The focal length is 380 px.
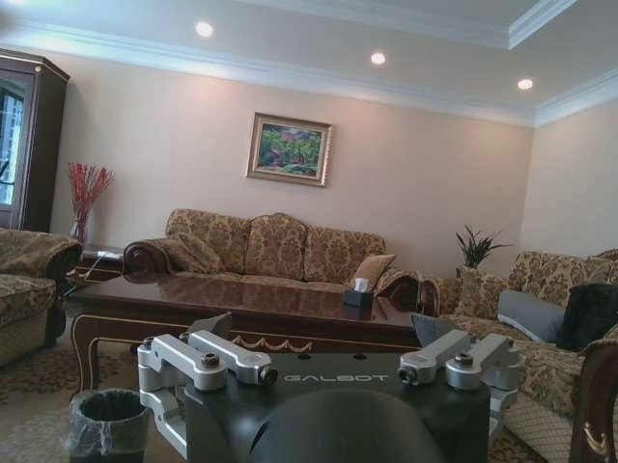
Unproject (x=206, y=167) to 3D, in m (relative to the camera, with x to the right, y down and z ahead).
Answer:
(-0.971, -0.662, 3.758)

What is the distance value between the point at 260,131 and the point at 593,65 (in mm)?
2947

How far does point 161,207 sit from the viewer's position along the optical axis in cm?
372.1

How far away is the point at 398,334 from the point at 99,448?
1.259m

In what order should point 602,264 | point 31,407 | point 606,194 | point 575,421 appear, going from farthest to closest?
point 606,194 > point 602,264 > point 31,407 > point 575,421

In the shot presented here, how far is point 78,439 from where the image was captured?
1114 mm

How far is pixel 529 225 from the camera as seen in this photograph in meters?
3.982

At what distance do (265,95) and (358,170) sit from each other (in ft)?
3.962

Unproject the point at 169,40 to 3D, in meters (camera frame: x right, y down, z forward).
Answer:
(-1.281, -1.852, 3.582)

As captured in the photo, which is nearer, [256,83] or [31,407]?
[31,407]

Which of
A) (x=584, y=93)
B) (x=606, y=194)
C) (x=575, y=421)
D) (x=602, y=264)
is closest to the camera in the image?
(x=575, y=421)

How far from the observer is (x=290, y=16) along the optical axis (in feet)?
9.653

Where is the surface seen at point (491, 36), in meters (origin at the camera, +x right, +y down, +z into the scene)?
(1.471, -1.560, 2.951)

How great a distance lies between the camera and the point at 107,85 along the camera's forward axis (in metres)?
3.647

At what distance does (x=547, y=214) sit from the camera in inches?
148.04

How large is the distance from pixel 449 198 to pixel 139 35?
3.465 metres

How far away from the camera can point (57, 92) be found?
3.455 metres

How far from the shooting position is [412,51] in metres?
3.234

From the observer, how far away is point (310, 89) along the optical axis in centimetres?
384.4

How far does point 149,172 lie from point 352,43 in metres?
2.241

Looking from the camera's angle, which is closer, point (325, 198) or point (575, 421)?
point (575, 421)

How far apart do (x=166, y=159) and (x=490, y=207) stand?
3393 mm

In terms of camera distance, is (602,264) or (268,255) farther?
(268,255)
